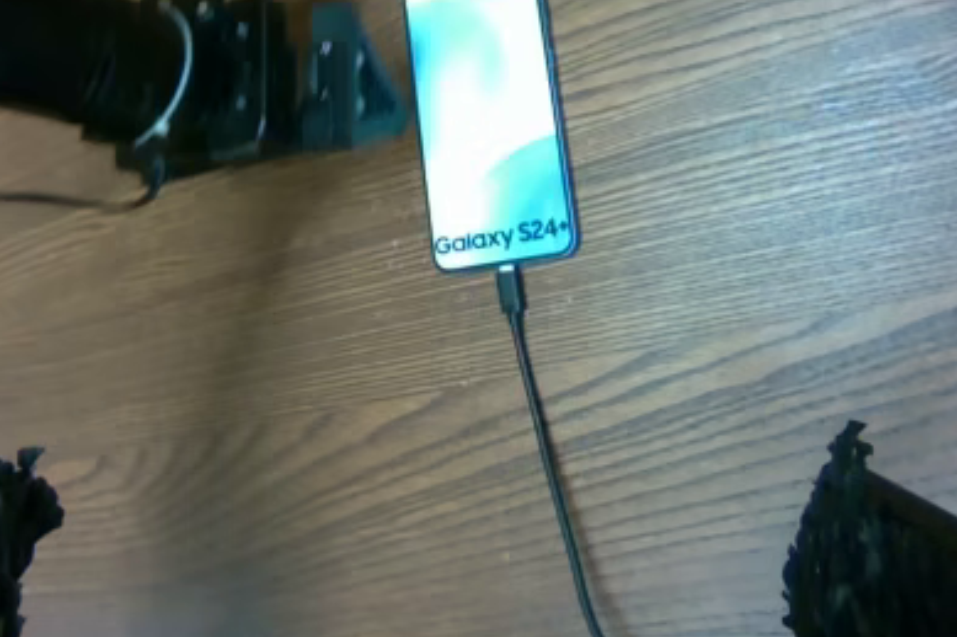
<question>How far ahead of the fingertips, along the gripper's axis, is the phone at 483,57? (Unit: cm)</question>
<answer>32.4 cm.</answer>
<question>Would a move to the left bring the gripper in line with the phone at 483,57? Answer yes or no.</question>
<answer>No.</answer>
